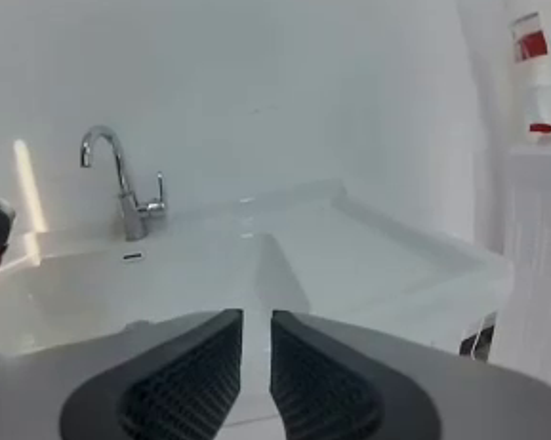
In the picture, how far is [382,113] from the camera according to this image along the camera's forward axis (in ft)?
2.402

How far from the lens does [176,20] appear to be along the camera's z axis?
579 mm

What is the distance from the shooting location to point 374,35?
67.1 centimetres

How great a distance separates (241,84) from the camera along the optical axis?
0.651 metres

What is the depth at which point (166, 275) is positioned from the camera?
1.724 feet

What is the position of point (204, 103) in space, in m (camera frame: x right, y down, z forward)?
(-0.172, -0.282, 0.649)

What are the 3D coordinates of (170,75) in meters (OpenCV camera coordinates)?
(-0.257, -0.350, 0.616)

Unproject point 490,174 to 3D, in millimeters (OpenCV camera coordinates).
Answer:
(728, -129, 847)

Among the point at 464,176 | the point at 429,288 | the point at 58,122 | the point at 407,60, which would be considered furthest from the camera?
the point at 464,176

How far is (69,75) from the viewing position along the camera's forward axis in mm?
566

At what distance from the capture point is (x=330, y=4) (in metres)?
0.630

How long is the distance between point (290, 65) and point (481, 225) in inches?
32.27

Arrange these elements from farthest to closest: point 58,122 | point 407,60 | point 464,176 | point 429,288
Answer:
1. point 464,176
2. point 407,60
3. point 58,122
4. point 429,288

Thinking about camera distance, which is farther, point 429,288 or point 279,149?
point 279,149

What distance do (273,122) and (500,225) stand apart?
0.877m

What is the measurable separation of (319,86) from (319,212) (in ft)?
1.062

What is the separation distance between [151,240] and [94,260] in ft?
0.456

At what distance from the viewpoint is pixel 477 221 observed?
0.880m

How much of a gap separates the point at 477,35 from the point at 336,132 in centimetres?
62.7

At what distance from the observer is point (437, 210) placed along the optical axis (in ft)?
2.756

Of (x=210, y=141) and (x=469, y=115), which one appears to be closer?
(x=210, y=141)

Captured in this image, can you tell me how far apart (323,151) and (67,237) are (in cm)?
72.2

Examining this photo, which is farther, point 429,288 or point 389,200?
point 389,200
